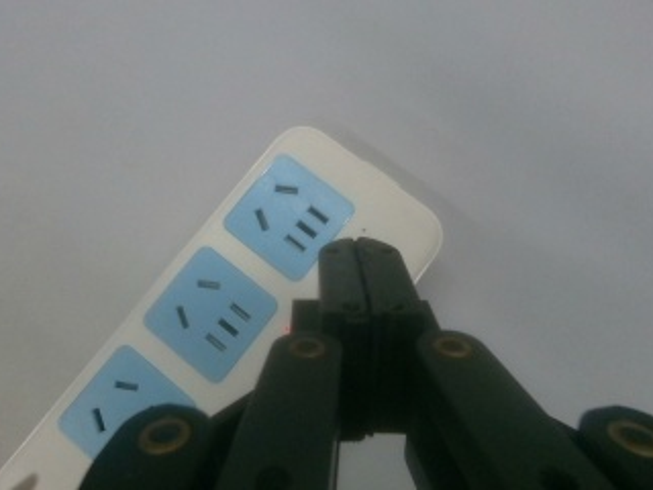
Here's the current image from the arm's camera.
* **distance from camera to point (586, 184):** 18.7 centimetres
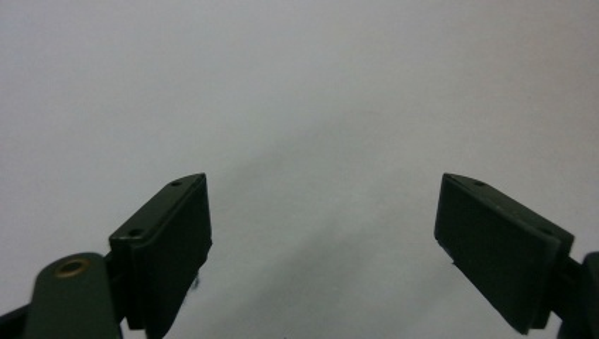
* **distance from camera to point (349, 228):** 14.4 centimetres
